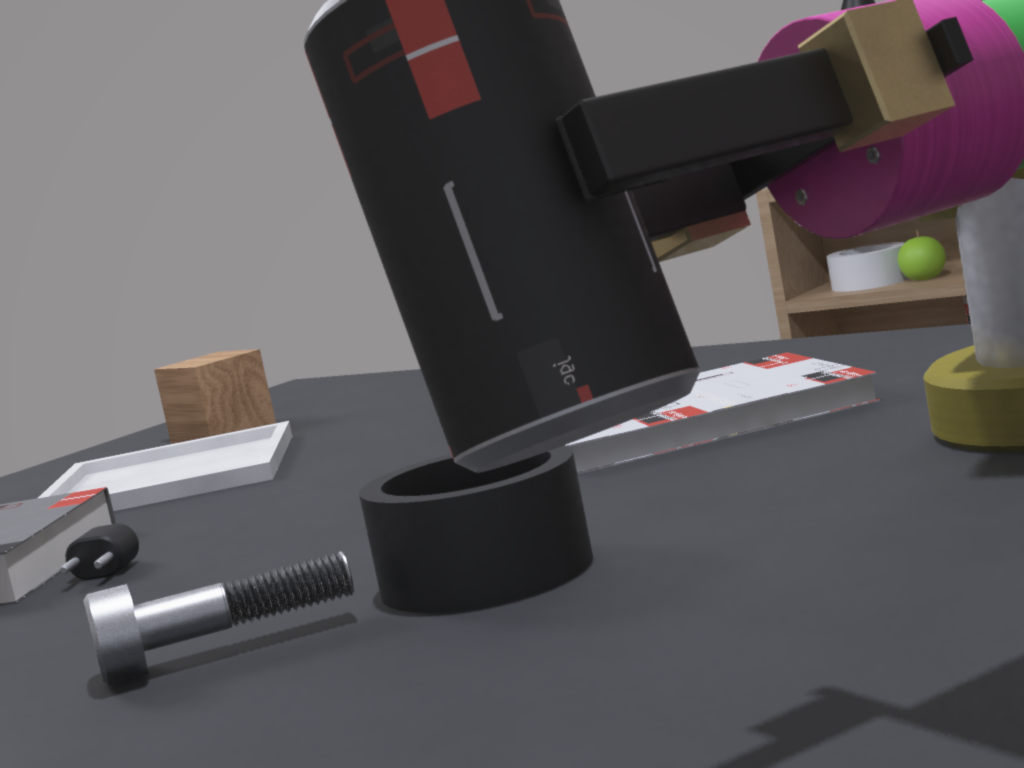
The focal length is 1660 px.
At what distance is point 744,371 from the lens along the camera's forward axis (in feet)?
3.362

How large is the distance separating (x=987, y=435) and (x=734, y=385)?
230 millimetres

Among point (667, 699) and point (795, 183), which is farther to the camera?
point (667, 699)

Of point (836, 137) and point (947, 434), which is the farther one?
point (947, 434)

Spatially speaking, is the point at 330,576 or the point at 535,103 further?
the point at 330,576

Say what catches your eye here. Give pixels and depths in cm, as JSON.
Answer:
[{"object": "tray", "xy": [181, 465], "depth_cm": 117.3}]

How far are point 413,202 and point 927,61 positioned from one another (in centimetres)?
13.8

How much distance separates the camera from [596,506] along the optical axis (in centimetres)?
82.3

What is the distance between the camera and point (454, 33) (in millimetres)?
397

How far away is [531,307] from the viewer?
0.390m

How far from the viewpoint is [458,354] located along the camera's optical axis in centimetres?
39.9

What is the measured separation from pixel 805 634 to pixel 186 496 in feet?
1.902

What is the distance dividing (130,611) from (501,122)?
348 millimetres

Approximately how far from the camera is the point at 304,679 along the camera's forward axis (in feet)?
2.090

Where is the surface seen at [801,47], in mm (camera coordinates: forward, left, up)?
(434, -76, 88)

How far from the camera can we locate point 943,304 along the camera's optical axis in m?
2.355

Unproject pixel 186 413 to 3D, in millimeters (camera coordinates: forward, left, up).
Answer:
(1277, 250, -23)

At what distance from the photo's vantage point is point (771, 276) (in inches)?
91.51
